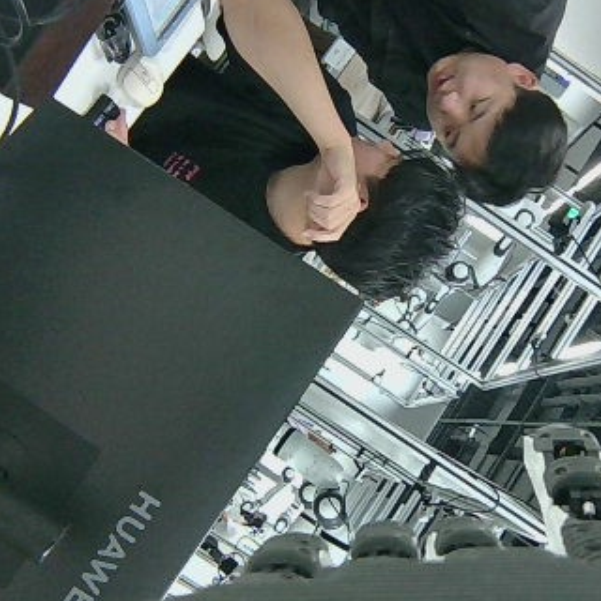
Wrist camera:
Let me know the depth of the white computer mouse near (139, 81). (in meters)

1.082 meters

